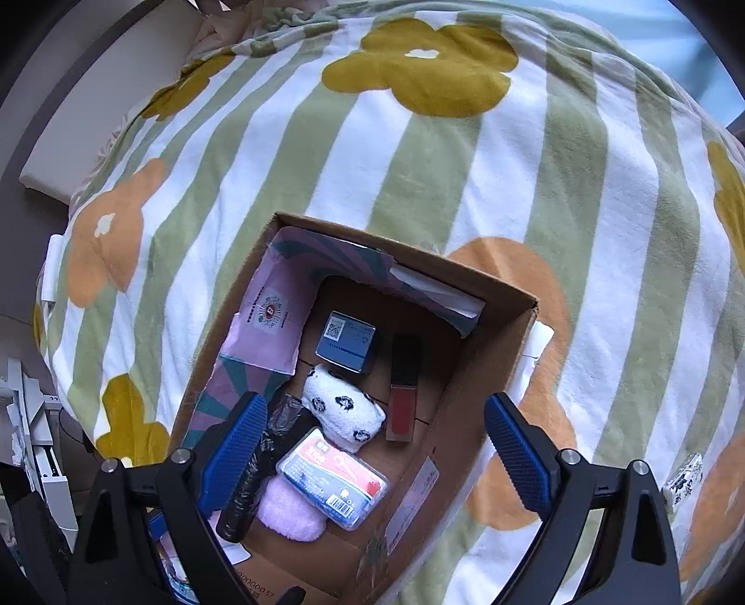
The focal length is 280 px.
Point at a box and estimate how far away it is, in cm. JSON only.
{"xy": [345, 343], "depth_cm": 20.2}
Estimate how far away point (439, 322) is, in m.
0.222
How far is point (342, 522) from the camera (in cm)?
16.7
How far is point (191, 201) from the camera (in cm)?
29.8
